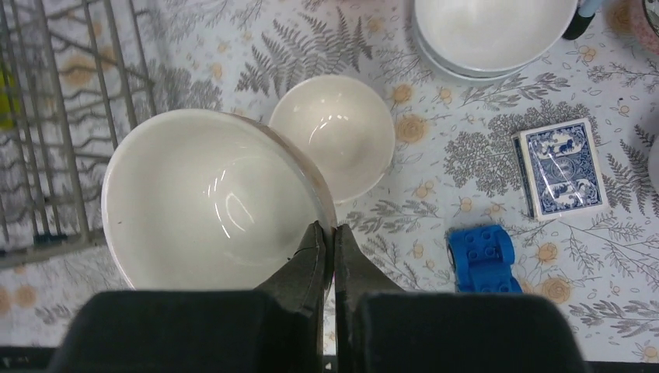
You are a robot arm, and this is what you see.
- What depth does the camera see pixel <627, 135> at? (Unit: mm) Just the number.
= 330
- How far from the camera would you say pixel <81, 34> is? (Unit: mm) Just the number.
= 404
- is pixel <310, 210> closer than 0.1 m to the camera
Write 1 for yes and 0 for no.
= 0
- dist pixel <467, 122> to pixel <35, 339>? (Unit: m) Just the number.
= 0.569
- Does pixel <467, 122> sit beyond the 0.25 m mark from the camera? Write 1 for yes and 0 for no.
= 1
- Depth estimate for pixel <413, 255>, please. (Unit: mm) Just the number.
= 355
